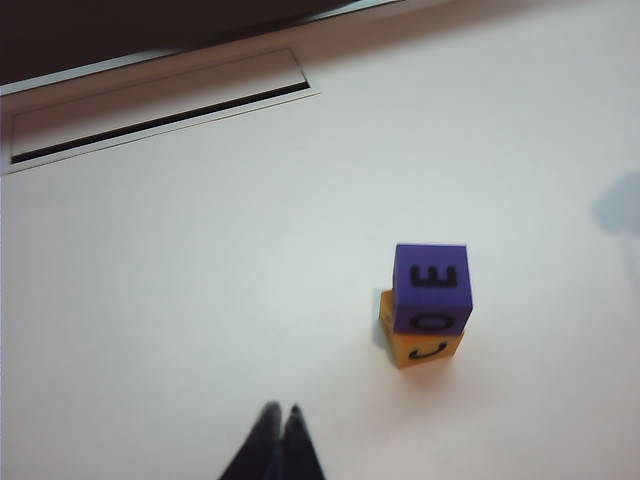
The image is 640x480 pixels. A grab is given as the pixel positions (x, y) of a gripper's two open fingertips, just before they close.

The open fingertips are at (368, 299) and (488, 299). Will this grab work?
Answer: Yes

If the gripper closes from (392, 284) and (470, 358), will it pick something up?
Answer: No

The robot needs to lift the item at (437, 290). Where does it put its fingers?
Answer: [[378, 301], [476, 297]]

